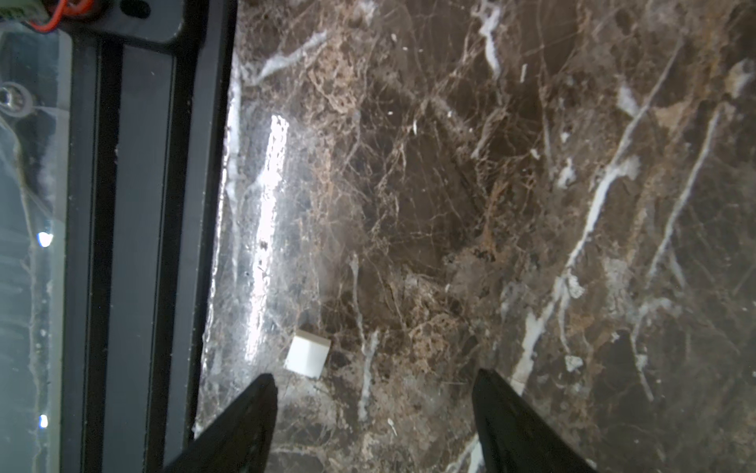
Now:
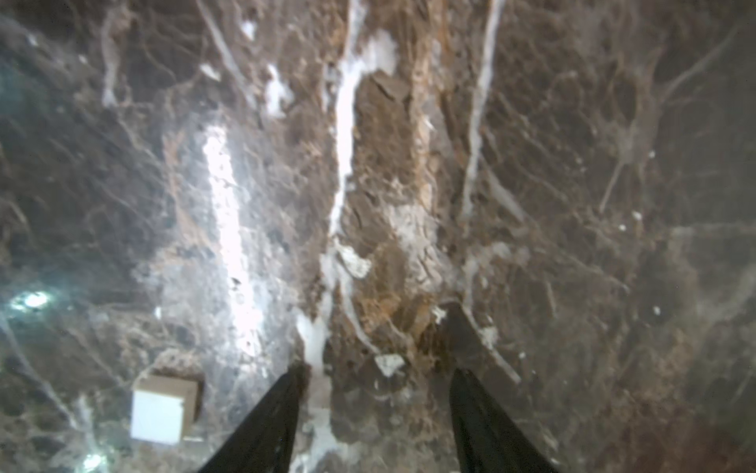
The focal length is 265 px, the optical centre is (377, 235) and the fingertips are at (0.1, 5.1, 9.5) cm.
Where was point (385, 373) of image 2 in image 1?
[568, 368]
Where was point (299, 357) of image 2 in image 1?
[519, 341]
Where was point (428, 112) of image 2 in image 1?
[647, 206]
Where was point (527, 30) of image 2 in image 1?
[715, 174]
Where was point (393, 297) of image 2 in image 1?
[590, 316]
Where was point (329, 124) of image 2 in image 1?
[589, 199]
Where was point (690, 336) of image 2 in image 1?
out of view
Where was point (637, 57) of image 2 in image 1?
out of view
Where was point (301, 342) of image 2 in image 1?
[524, 331]
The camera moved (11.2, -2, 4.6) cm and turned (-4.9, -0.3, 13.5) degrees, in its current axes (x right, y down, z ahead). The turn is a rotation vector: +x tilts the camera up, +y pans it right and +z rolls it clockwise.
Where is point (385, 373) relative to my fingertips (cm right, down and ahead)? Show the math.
Same point in image 1: (568, 368)
Lens distortion: small
With the camera's turn undone = (568, 368) rotated by (4.9, 0.3, -13.5) degrees = (587, 295)
Disparity in x = 587 - 385 = 202 px
Pixels from centre = 587 - 377 = 210 px
Depth = (focal length * move right - pixels from centre * move ahead) / disparity = (265 * 11.2 - 210 * 4.6) / 202 = (2968 - 966) / 202 = 2002 / 202 = 9.9 cm
Right of the camera: about 0.3 cm
Down from the camera: about 4.8 cm
Offset = (right, down, depth) - fingertips = (0.3, 4.8, 9.9) - (0.1, 5.1, 9.5) = (0.2, -0.3, 0.4) cm
Between the fingers? yes
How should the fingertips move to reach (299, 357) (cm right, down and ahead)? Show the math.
Same point in image 1: (519, 341)
Lens distortion: small
With the camera's turn undone = (519, 341) rotated by (4.9, 0.3, -13.5) degrees = (535, 281)
Disparity in x = 535 - 299 = 236 px
Pixels from centre = 535 - 377 = 158 px
Depth = (focal length * move right - pixels from centre * move ahead) / disparity = (265 * 11.2 - 158 * 4.6) / 236 = (2968 - 726.8) / 236 = 2241.2 / 236 = 9.5 cm
Right of the camera: about -2.8 cm
Down from the camera: about 4.1 cm
Offset = (right, down, depth) - fingertips = (-2.8, 4.1, 9.5) - (0.1, 5.1, 9.5) = (-2.9, -1.0, 0.0) cm
Between the fingers? maybe
